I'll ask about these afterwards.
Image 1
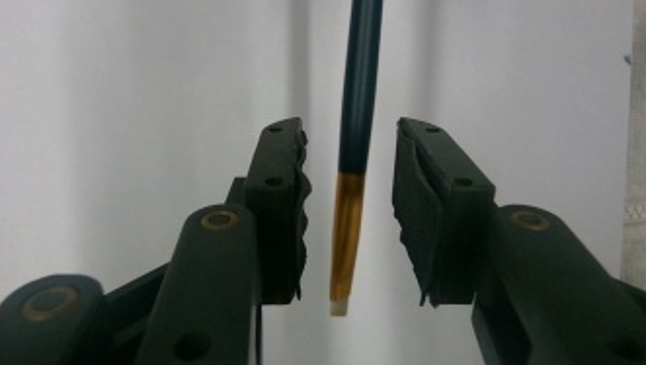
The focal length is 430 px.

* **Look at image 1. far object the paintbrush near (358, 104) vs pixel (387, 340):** Pixel (387, 340).
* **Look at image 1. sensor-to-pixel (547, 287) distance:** 6.2cm.
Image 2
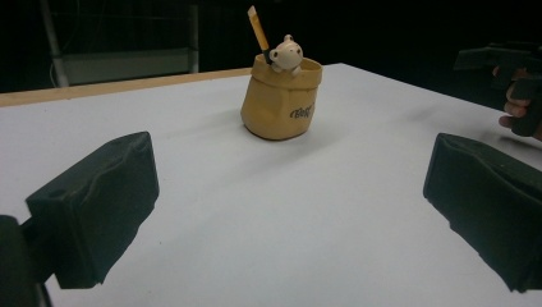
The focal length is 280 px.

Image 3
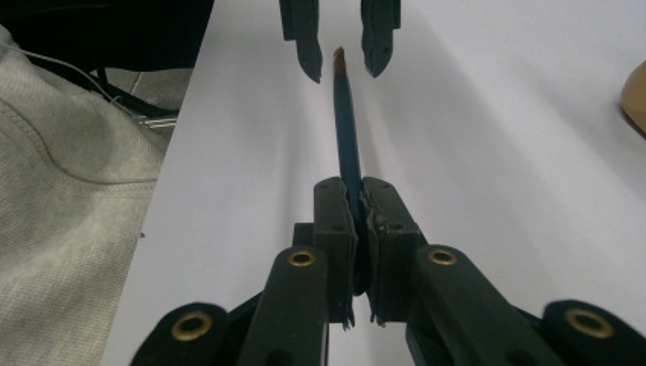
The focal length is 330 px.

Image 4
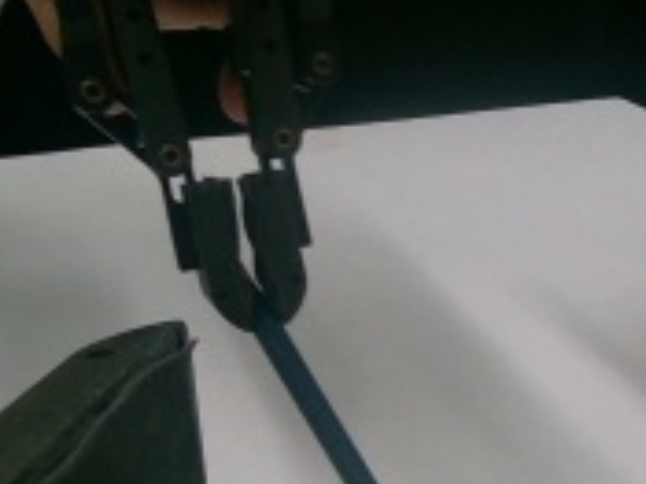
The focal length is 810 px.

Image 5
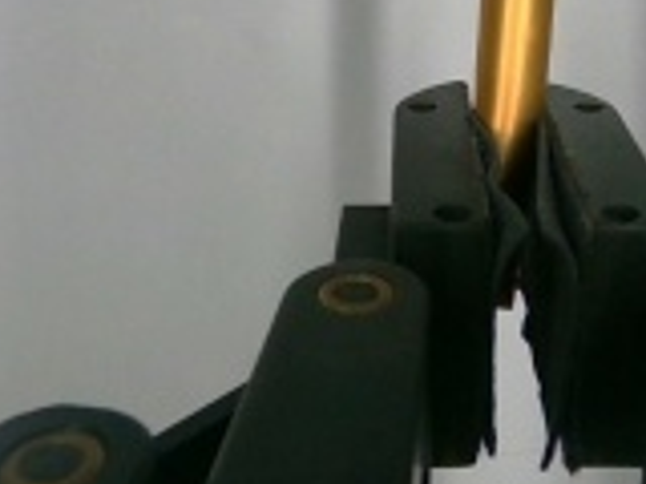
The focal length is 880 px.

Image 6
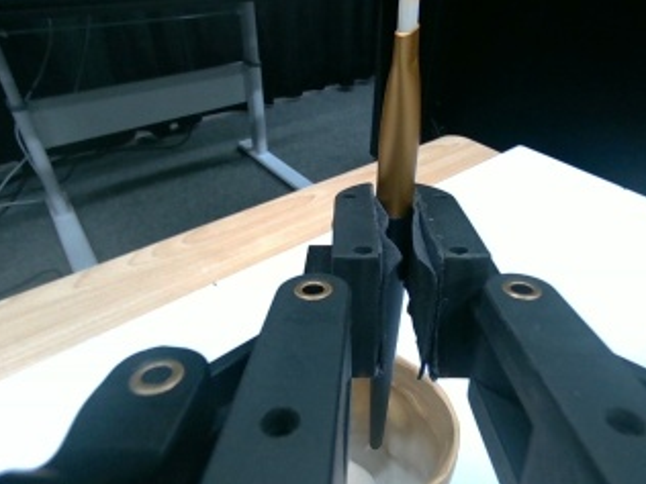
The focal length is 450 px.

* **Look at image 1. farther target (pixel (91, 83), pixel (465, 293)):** Pixel (91, 83).
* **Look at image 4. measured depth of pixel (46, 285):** 38.7cm.
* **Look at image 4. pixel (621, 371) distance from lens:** 29.3cm.
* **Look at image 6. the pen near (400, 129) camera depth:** 10.1cm.
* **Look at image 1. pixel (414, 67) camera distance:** 16.1cm.
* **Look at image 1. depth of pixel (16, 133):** 16.3cm.
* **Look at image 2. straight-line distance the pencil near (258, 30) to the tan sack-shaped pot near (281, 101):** 7.1cm.
